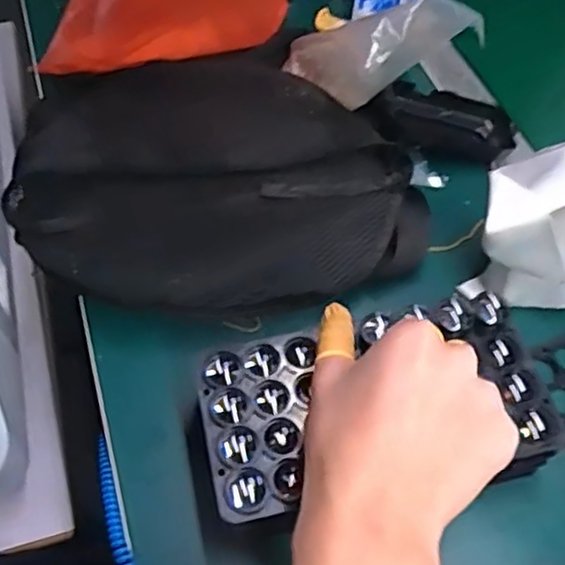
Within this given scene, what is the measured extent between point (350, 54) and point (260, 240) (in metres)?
0.190

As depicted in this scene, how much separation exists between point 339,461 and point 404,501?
31 millimetres

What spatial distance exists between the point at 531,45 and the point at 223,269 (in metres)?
0.572

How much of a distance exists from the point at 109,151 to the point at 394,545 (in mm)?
367

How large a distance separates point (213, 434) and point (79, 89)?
0.343 m

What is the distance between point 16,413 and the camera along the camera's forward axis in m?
0.545

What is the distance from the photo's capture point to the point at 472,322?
394 millimetres

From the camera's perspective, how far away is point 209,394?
371 millimetres

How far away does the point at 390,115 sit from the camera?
552 millimetres

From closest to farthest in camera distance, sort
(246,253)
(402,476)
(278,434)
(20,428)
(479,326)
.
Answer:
(402,476), (278,434), (479,326), (246,253), (20,428)

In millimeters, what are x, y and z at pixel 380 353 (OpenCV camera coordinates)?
(45, 32, 299)

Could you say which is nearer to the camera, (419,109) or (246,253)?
(246,253)

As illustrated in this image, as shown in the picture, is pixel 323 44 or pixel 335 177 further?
pixel 323 44

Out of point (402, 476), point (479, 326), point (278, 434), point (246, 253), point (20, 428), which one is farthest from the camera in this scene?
point (20, 428)

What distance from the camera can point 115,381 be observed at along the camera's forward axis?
43.4 centimetres

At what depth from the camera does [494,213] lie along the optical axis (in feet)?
1.328

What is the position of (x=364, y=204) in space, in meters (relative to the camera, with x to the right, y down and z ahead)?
(0.059, -0.056, 0.474)

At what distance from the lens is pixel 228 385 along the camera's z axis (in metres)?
0.373

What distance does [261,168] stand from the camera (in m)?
0.490

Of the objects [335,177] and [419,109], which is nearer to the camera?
[335,177]

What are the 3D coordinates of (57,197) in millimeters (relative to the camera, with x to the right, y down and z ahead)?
(-166, -62, 479)

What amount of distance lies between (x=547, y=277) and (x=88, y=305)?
30.2 cm

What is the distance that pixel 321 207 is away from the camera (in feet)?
1.536
